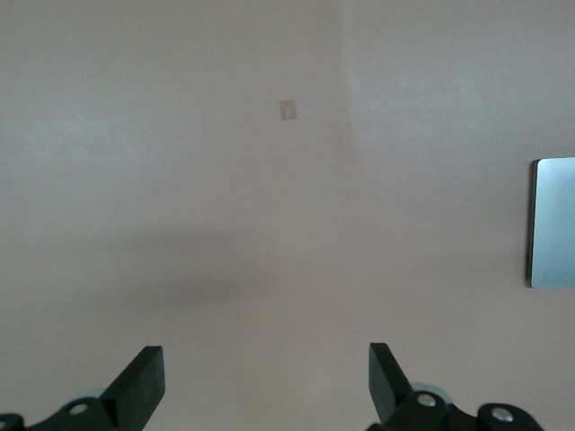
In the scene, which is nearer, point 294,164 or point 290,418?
point 294,164

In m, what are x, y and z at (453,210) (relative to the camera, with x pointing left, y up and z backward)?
(-0.261, 0.014, -0.556)

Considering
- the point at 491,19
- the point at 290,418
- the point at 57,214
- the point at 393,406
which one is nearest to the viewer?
the point at 393,406

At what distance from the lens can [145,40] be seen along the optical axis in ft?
1.740

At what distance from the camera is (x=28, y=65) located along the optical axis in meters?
0.541

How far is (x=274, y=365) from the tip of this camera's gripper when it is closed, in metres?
0.483

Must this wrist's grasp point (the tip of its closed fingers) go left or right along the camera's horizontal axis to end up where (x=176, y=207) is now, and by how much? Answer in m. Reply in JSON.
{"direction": "left", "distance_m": 0.176}

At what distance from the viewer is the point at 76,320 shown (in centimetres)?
60.5

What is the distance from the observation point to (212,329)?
60.0cm

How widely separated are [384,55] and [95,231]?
0.542m

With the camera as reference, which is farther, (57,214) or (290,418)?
(290,418)

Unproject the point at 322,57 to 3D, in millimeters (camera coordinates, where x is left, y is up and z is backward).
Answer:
(-48, 247, -526)

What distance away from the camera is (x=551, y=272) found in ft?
1.839

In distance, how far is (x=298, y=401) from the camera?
0.616 m

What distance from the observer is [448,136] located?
53.8 centimetres

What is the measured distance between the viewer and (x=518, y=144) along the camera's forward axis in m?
0.537

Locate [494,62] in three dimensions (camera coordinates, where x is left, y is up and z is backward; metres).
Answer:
(-0.308, 0.237, -0.520)

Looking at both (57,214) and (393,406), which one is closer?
(393,406)

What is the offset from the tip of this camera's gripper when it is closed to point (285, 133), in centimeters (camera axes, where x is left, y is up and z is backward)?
(-0.2, 19.7, -38.1)

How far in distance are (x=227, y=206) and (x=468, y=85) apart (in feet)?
1.368

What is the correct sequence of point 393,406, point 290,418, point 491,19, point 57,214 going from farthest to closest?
point 290,418
point 57,214
point 491,19
point 393,406

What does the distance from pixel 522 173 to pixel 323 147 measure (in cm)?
31.6

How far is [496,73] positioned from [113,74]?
23.16 inches

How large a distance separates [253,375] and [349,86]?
0.510m

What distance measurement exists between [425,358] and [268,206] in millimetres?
377

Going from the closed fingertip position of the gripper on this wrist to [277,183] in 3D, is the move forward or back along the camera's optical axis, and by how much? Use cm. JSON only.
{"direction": "forward", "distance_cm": 39.4}

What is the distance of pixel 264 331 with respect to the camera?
597mm
